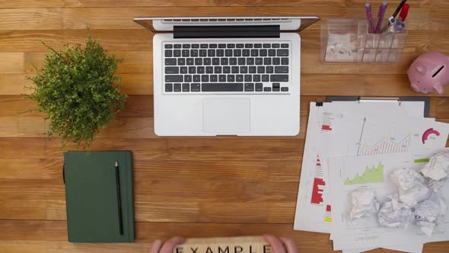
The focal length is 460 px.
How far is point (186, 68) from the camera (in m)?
0.996
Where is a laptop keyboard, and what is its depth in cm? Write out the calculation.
Pixel: (227, 68)
Edge pixels: (163, 68), (289, 68)
Size in the image = 289 - 163 = 126 px
Physical size ≈ 27.4 cm
Depth = focal length · physical size / size in the image = 460 · 27.4 / 126 = 100.0 cm
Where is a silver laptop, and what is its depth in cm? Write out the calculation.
Pixel: (227, 75)
Edge pixels: (154, 76), (300, 72)
Size in the image = √((300 - 154)² + (76 - 72)²) = 146 px
Physical size ≈ 31.8 cm
Depth = focal length · physical size / size in the image = 460 · 31.8 / 146 = 100.2 cm
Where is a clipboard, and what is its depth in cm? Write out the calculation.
Pixel: (386, 100)
Edge pixels: (327, 97), (429, 104)
Size in the image = √((429 - 327)² + (104 - 97)²) = 102 px
Physical size ≈ 23.4 cm
Depth = focal length · physical size / size in the image = 460 · 23.4 / 102 = 105.5 cm
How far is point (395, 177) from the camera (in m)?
1.045
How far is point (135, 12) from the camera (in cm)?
106.1
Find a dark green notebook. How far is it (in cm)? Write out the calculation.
Pixel: (98, 196)
Edge pixels: (95, 151), (101, 241)
Size in the image = √((101 - 95)² + (241 - 151)²) = 90 px
Physical size ≈ 21.2 cm
Depth = focal length · physical size / size in the image = 460 · 21.2 / 90 = 108.4 cm
